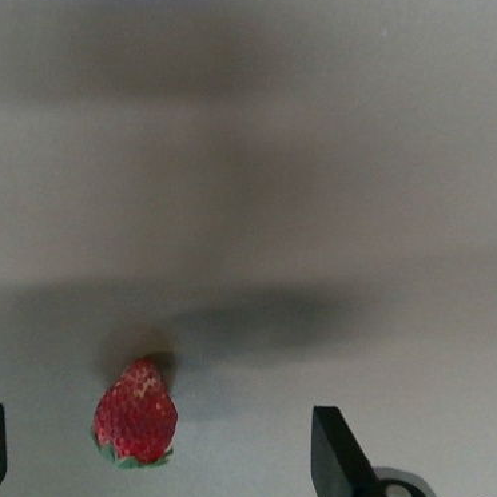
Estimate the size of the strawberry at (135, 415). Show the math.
Real size ~ 3.7 cm
Edges: (127, 468), (145, 358)
Size in pixels = sqrt((145 - 127)**2 + (468 - 358)**2) = 111 px
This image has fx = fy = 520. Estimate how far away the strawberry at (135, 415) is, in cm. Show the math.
Depth = focal length * real size / size in pixels = 520 * 3.7 / 111 = 17.3 cm
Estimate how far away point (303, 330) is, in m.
0.190
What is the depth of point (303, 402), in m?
0.206
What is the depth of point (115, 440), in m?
0.175
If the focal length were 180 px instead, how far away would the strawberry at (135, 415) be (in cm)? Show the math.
Depth = focal length * real size / size in pixels = 180 * 3.7 / 111 = 6.0 cm
